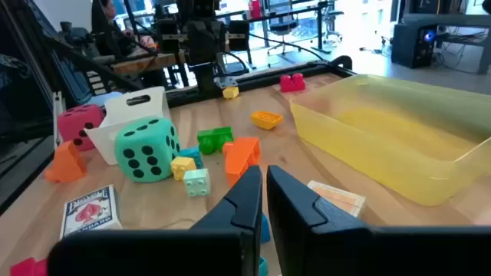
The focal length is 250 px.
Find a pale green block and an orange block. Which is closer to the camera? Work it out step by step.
Pale green block: at (196, 176), depth ≈ 33.7 cm
Orange block: at (67, 169), depth ≈ 43.1 cm
Depths: 33.7 < 43.1
Closer: pale green block
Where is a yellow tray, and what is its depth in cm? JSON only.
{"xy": [404, 129], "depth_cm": 41.3}
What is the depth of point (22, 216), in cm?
37.2
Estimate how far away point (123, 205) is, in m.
0.36
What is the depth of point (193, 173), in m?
0.34
